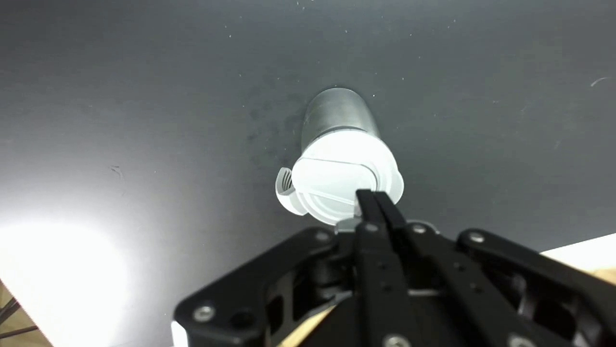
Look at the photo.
Input: Which of these two is further from the camera: point (68,245), point (529,264)?
Output: point (68,245)
Input: Which of these two is further from the camera: point (553,122), point (536,283)?
Output: point (553,122)
Input: Which of these two is further from the camera: point (185,214), point (364,21)?
Output: point (185,214)
Input: Straight-line distance, point (529,264) to point (68,245) (mm)?
Output: 718
Input: How much distance separates the camera from point (122,205) (mm)?
Output: 588
